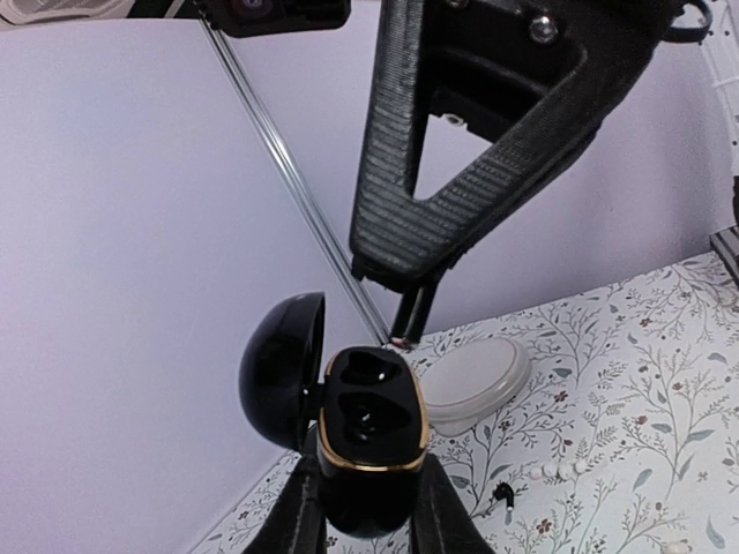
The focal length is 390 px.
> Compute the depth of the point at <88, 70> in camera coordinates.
55.1 cm
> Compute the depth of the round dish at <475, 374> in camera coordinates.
51.6 cm
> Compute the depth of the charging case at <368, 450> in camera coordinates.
6.7 cm
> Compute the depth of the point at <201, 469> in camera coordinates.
53.6 cm
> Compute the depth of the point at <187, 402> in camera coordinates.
56.2 cm
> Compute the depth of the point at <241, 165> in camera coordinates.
79.0 cm
